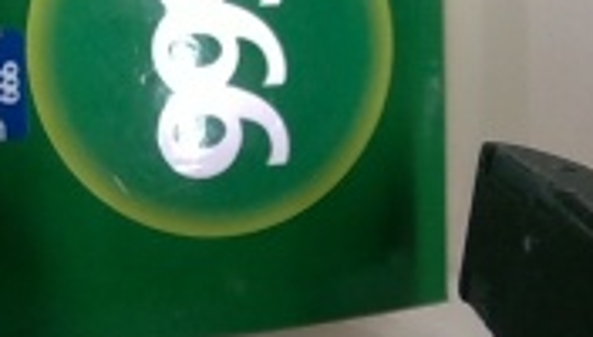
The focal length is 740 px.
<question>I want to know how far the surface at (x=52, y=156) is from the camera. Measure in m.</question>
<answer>roughly 0.108 m</answer>
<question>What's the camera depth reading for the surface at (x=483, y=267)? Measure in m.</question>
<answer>roughly 0.104 m</answer>
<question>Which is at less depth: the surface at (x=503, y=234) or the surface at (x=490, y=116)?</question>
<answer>the surface at (x=503, y=234)</answer>
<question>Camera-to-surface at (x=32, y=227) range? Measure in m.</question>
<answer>roughly 0.108 m</answer>
